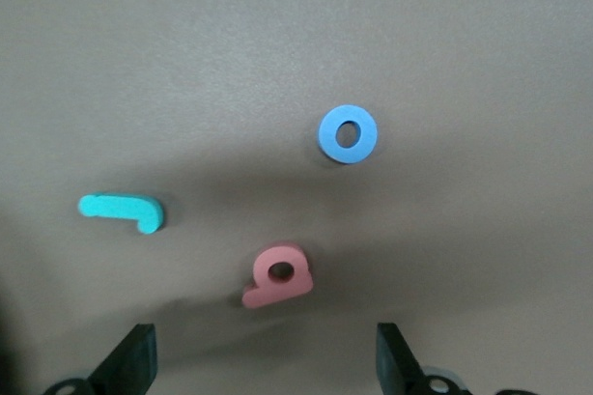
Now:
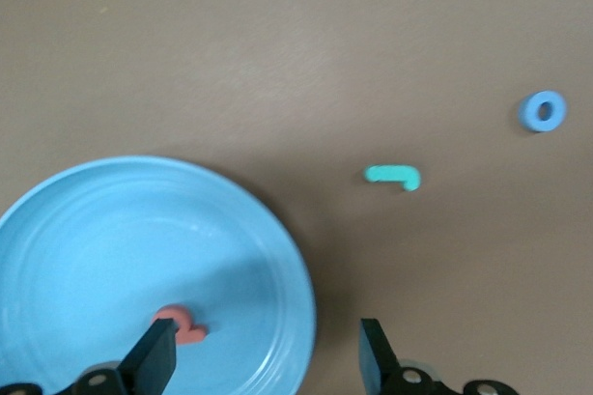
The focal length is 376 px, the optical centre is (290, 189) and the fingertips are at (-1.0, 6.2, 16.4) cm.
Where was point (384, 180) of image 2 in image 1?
[106, 216]
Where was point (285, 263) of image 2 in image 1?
out of view
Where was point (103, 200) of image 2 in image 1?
out of view
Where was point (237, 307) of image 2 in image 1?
out of view
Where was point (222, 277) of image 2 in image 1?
out of view
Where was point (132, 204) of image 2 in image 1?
out of view
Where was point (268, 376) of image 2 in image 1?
out of view
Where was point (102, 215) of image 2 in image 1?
out of view
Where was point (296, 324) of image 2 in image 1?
out of view
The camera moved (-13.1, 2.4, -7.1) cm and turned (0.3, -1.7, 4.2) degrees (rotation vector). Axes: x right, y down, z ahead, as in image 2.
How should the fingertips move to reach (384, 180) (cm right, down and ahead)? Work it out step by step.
Same point in image 1: (106, 216)
Lens distortion: small
Corrected for the turn = (106, 216) rotated by (-0.3, 1.7, -4.2) degrees = (122, 230)
Parallax in x = 122 - 384 = -262 px
Pixels from centre = 122 - 290 = -168 px
Depth = (focal length * move right - pixels from centre * move ahead) / parallax = (376 * (-13.1) - (-168) * (-7.1)) / (-262) = (-4925.6 - 1192.8) / (-262) = -6118.4 / (-262) = 23.4 cm
Right of the camera = (x - centre x) * depth / focal length = (384 - 290) * 23.4 / 376 = 5.8 cm
Down from the camera = (y - centre y) * depth / focal length = (180 - 189) * 23.4 / 376 = -0.6 cm
Offset = (right, down, depth) - fingertips = (5.8, -0.6, 23.4) - (-1.0, 6.2, 16.4) = (6.8, -6.8, 7.0) cm
Would closing now pinch that exact spot? no
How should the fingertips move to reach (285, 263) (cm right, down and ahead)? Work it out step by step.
Same point in image 1: out of view, so can't triangulate
Depth: about 22.3 cm
Right of the camera = (x - centre x) * depth / focal length = (285 - 290) * 22.3 / 376 = -0.3 cm
Down from the camera = (y - centre y) * depth / focal length = (263 - 189) * 22.3 / 376 = 4.4 cm
Offset = (right, down, depth) - fingertips = (-0.3, 4.4, 22.3) - (-1.0, 6.2, 16.4) = (0.7, -1.8, 5.9) cm
Would closing now pinch that exact spot? no
